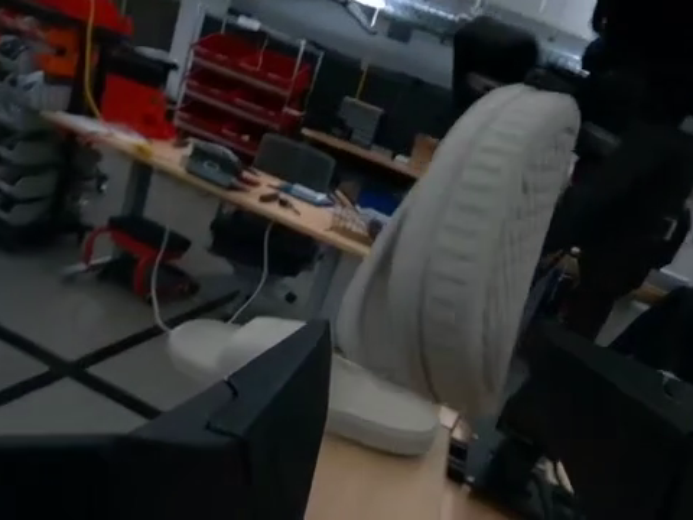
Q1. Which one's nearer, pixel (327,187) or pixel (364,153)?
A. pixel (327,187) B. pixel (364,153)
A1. A

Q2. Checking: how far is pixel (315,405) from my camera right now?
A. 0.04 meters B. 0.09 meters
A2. B

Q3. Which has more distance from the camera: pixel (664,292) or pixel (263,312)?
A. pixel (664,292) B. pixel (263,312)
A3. B

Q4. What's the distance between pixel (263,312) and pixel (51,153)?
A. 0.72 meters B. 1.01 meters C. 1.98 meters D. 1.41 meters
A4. D

